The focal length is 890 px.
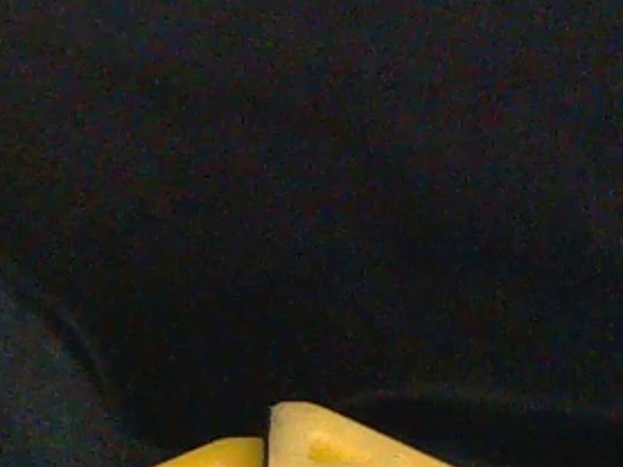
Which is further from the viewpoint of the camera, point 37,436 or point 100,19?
point 37,436

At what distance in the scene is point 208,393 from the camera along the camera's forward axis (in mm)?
175

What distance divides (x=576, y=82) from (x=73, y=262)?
0.322 ft

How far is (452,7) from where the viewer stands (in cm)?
15.6

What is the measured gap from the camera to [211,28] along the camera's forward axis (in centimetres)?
15.6

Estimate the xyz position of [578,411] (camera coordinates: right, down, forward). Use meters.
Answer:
(0.050, 0.033, 0.176)

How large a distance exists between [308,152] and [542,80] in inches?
1.73

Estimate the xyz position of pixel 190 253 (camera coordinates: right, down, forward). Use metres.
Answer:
(-0.023, 0.004, 0.167)

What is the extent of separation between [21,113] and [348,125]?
0.196 feet

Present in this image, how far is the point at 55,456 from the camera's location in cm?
17.7

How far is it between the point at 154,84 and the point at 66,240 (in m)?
0.03

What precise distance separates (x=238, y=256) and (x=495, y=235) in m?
0.05

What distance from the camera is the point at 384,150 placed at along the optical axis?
16.2 centimetres

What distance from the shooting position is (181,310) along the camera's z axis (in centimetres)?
17.0

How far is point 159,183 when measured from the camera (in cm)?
16.3

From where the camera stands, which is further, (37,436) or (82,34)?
(37,436)

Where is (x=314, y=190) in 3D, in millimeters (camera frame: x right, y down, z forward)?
(0, -8, 164)

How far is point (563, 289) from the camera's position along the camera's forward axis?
0.562ft

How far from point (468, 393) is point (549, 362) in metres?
0.02

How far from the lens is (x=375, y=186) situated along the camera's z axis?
164 millimetres
